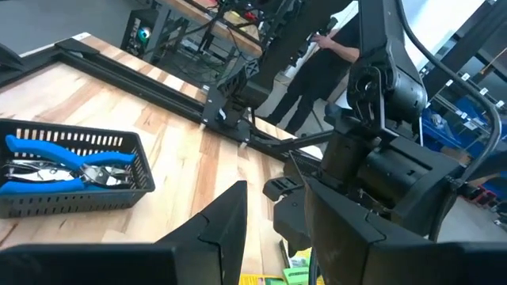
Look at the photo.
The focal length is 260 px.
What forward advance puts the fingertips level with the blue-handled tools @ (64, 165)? around 7.2 in
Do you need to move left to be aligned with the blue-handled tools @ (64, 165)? yep
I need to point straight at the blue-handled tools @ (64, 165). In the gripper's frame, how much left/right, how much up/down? 9.5 in to the left, then 2.9 in down
